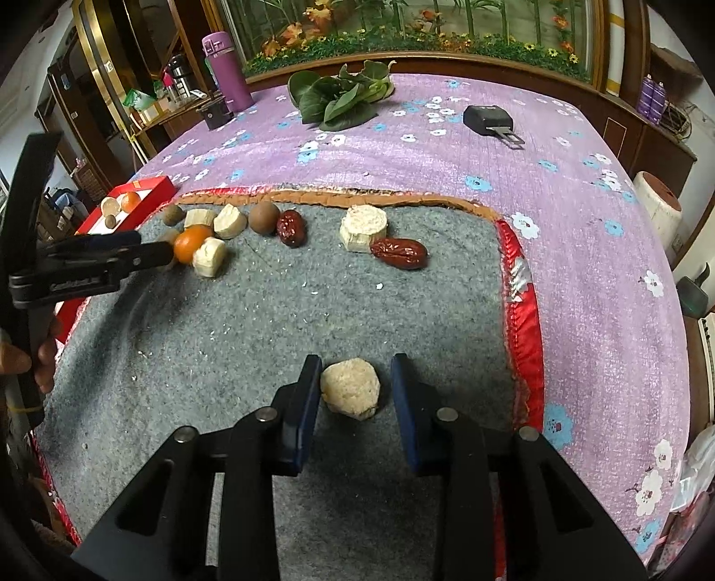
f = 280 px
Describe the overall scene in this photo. A table covered with a purple floral cloth has a grey mat on it, with pale chunks, wrinkled dark red fruits that look like dates, and small round items scattered on top. Leafy greens, a purple bottle and a small black object sit toward the back of the table. Black gripper jaws reach in from the bottom, and another black device is at the left, near a red-edged box.
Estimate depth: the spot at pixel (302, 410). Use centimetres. 8.1
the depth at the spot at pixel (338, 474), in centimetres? 10.2
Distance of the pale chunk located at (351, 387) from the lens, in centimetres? 10.9
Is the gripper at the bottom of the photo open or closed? The gripper is open, with its two jaws apart on either side of a pale chunk.
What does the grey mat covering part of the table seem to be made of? Felt-like fabric
